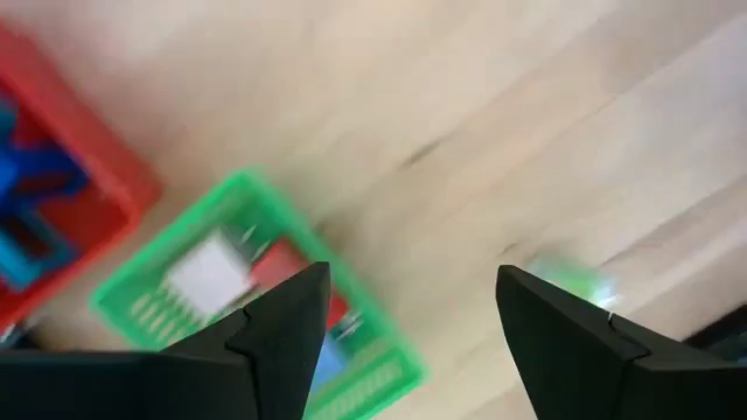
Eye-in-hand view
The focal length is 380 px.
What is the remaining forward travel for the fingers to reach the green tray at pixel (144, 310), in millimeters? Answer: 83 mm
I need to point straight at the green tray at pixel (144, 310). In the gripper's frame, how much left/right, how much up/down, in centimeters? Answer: left 14 cm / down 7 cm
